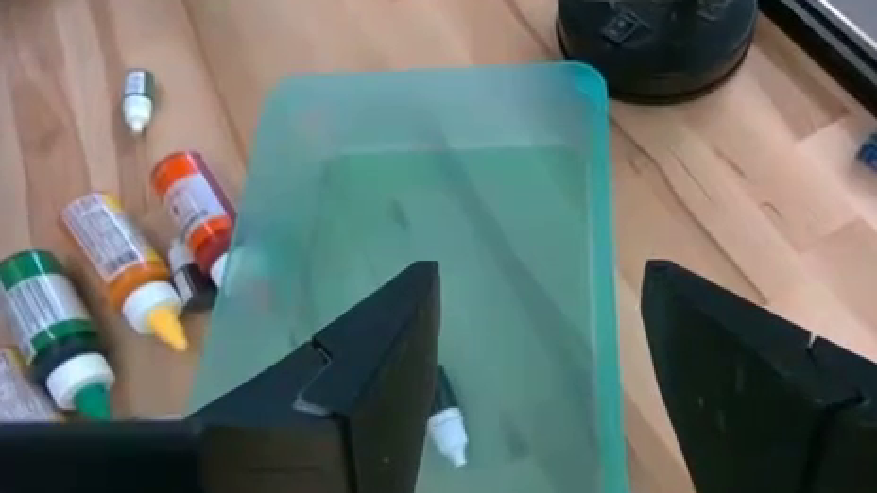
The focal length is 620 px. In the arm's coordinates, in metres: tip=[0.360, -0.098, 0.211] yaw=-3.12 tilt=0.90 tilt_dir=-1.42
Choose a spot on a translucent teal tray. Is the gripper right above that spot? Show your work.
Translucent teal tray: pixel (437, 165)
Going straight down, the gripper lands at: (593, 461)
Offset right in the picture ≈ -0.083 m
Offset up in the picture ≈ 0.173 m
Picture right, in the arm's axes = (cos(yaw), sin(yaw)) = (cos(-3.12), sin(-3.12)) = (-1.000, -0.022)
Picture up, in the arm's axes = (-sin(yaw), cos(yaw)) = (0.022, -1.000)
Move = offset right × picture right + offset up × picture up = -0.083 × (-1.000, -0.022) + 0.173 × (0.022, -1.000) = (0.087, -0.171) m
New position = tip + move = (0.360, -0.098) + (0.087, -0.171) = (0.447, -0.269) m
Distance to move = √(0.087² + (-0.171)²) = 0.192 m
Lined up (within 0.02 m)? 0.192 ≥ 0.02, so no
